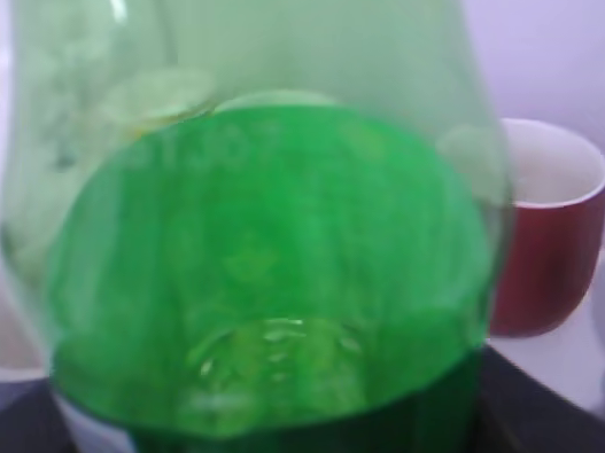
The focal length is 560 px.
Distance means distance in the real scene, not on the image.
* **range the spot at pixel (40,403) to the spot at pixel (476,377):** 6.0 cm
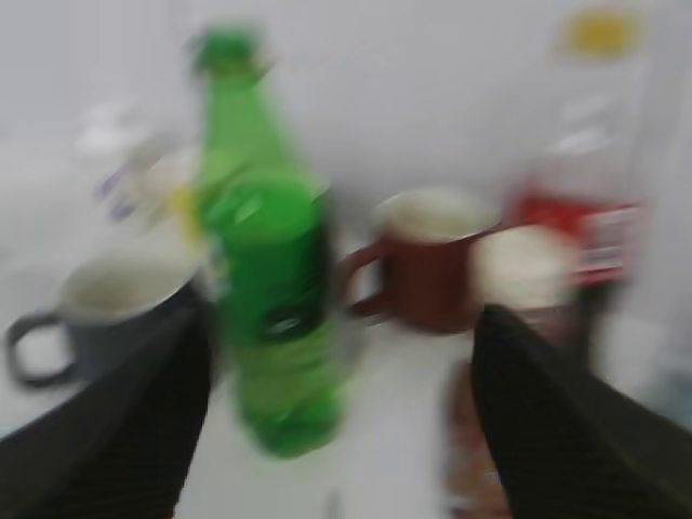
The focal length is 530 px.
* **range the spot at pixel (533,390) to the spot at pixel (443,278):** 26.8 cm
